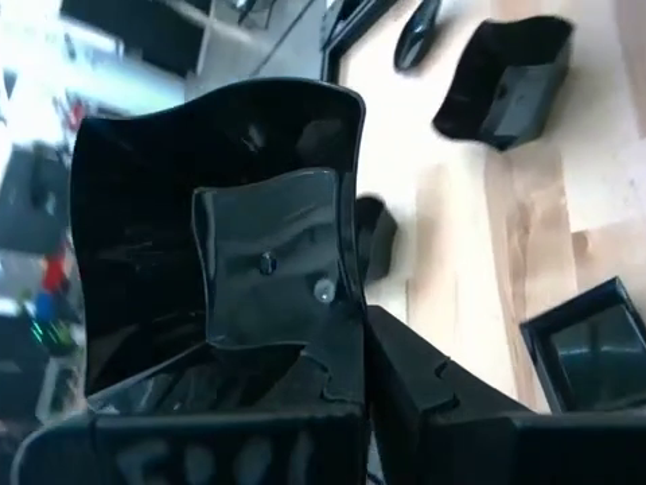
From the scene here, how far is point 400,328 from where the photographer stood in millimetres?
90

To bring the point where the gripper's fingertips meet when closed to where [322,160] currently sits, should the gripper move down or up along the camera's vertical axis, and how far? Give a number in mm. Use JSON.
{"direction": "up", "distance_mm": 45}

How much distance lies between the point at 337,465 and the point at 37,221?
3317 mm

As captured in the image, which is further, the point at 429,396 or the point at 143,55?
the point at 143,55

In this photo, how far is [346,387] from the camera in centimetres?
6.5

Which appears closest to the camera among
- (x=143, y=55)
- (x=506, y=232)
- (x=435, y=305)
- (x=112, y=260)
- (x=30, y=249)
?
(x=112, y=260)

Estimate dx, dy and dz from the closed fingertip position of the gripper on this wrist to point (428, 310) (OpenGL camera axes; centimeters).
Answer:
(7.3, -3.4, -23.7)

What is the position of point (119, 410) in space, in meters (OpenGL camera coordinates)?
(-0.057, -0.046, -0.120)

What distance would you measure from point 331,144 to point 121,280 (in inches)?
2.99

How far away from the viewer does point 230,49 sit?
15.338 ft

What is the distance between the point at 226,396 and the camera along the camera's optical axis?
126 mm

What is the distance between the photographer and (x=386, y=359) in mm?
79

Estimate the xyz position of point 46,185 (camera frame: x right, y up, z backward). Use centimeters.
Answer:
(-179.8, 37.1, -283.3)

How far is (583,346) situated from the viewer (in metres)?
0.234

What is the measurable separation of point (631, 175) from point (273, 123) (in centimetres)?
21.6

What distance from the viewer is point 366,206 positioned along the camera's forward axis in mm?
398

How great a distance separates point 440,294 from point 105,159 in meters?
0.269

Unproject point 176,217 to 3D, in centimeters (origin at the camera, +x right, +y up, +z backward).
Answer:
(-4.8, 0.8, -14.2)

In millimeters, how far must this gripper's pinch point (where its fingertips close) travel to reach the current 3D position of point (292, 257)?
37

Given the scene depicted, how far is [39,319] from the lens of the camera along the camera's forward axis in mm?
3520

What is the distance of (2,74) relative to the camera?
4.291m

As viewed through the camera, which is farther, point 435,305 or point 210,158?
point 435,305

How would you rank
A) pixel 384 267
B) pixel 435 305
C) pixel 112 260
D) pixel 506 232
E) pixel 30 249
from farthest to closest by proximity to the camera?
pixel 30 249, pixel 384 267, pixel 435 305, pixel 506 232, pixel 112 260

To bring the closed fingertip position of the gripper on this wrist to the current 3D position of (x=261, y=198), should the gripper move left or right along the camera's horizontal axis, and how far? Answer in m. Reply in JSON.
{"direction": "left", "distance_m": 0.031}

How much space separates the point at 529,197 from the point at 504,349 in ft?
0.338

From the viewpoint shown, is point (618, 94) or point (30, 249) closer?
point (618, 94)

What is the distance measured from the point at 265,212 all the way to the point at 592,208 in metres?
0.211
